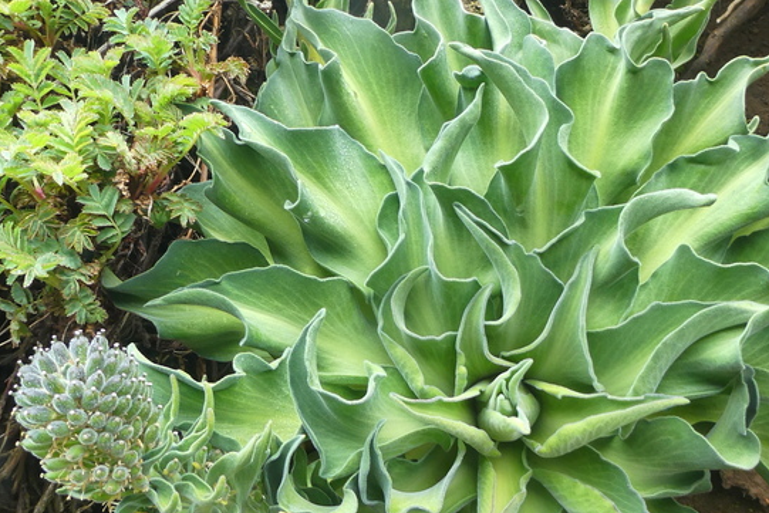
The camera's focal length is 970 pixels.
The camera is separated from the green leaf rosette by 54.0 cm.
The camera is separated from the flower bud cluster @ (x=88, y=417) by 41.3 cm.
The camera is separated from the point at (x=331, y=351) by 53.0 cm.
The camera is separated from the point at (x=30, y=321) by 59.8 cm.
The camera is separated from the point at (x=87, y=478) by 41.6 cm.
